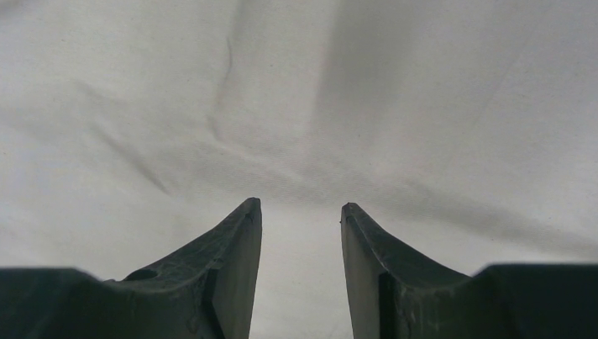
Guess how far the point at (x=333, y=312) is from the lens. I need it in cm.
26.5

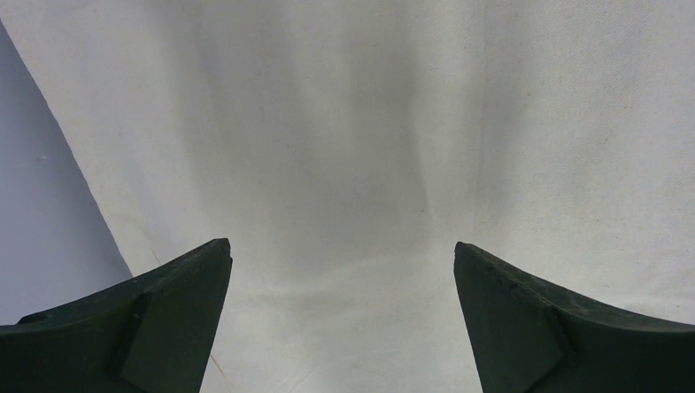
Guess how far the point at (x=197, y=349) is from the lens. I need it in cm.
11.6

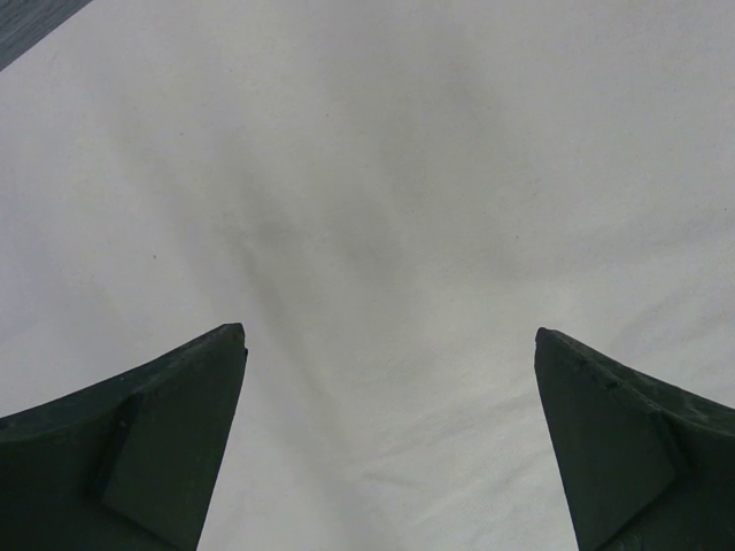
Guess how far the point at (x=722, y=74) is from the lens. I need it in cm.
21.0

